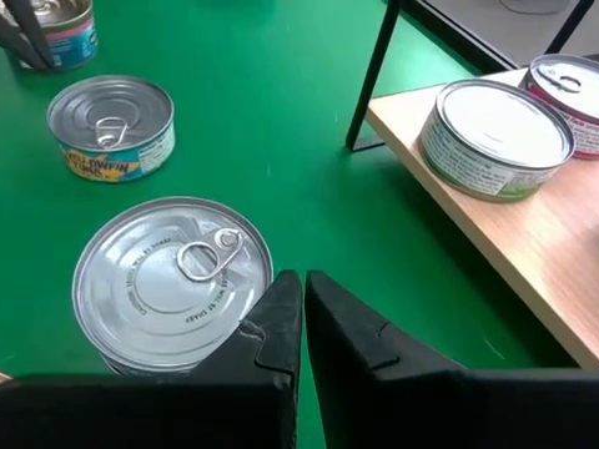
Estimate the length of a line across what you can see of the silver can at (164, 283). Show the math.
Actual size ≈ 8.6 cm
Endpoints: (91, 341), (247, 220)
Size in pixels = sqrt((247 - 91)^2 + (341 - 220)^2) = 197 px
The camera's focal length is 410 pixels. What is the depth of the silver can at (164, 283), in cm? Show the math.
Depth = focal length * actual size / size in pixels = 410 * 8.6 / 197 = 17.9 cm
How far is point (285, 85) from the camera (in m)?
0.387
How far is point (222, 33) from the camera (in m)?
0.438
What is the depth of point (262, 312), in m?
0.079
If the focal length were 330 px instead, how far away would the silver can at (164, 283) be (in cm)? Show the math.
Depth = focal length * actual size / size in pixels = 330 * 8.6 / 197 = 14.4 cm
